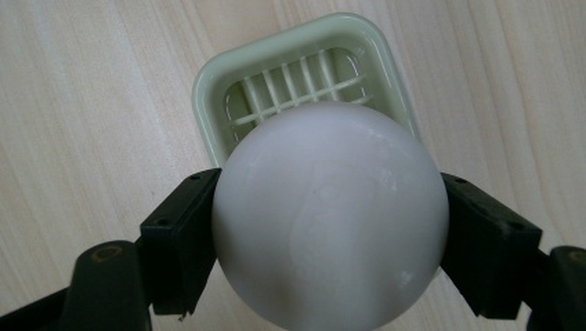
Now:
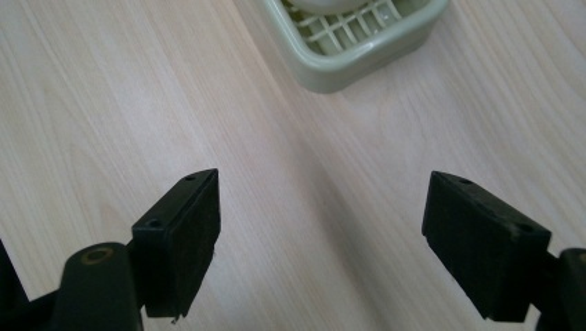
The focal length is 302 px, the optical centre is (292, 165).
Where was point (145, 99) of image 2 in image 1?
hidden
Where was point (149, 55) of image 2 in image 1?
[100, 217]
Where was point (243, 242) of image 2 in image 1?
out of view
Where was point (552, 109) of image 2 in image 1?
out of view
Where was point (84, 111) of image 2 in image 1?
[15, 266]
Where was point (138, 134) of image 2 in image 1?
hidden
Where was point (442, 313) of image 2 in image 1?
out of view
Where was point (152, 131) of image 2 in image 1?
hidden
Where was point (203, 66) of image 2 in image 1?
hidden
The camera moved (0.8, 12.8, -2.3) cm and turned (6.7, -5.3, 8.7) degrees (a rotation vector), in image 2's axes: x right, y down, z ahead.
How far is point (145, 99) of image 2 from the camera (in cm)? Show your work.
Same point in image 1: hidden, so can't triangulate
Depth by eye ~ 18.4 cm
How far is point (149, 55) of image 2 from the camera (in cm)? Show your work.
Same point in image 1: (100, 217)
Lens distortion: small
With the camera's turn undone = (100, 217) rotated by (-6.7, 5.3, -8.7) degrees = (144, 277)
Shift in y = 277 - 55 = 222 px
Pixels from centre = 277 - 165 = 112 px
Depth = (focal length * move down - pixels from centre * move ahead) / shift = (302 * 12.8 - 112 * (-2.3)) / 222 = (3865.6 - (-257.6)) / 222 = 4123.2 / 222 = 18.6 cm
